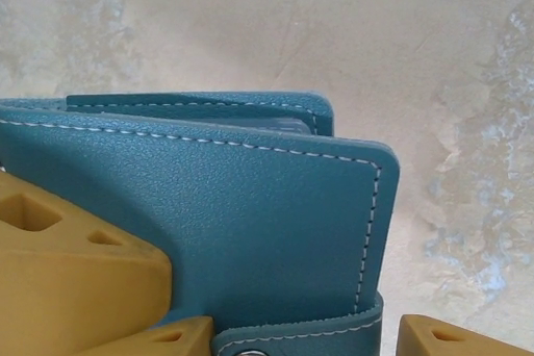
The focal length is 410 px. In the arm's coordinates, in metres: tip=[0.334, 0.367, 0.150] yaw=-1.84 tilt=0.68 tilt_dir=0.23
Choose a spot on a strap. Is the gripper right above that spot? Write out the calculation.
Strap: at (308, 352)
Spot straight below the gripper: (308, 334)
Offset right in the picture ~ 0.003 m
Offset up in the picture ~ -0.001 m
Picture right, in the arm's axes = (cos(yaw), sin(yaw)) = (cos(-1.84), sin(-1.84)) = (-0.266, -0.964)
Picture up, in the arm's axes = (-sin(yaw), cos(yaw)) = (0.964, -0.266)
Move = offset right * picture right + offset up * picture up = 0.003 * (-0.266, -0.964) + (-0.001) * (0.964, -0.266) = (-0.002, -0.003) m
New position = tip + move = (0.334, 0.367) + (-0.002, -0.003) = (0.332, 0.364) m
Distance to move = sqrt((-0.002)**2 + (-0.003)**2) = 0.004 m
Lined up (within 0.02 m)? 0.004 < 0.02, so yes
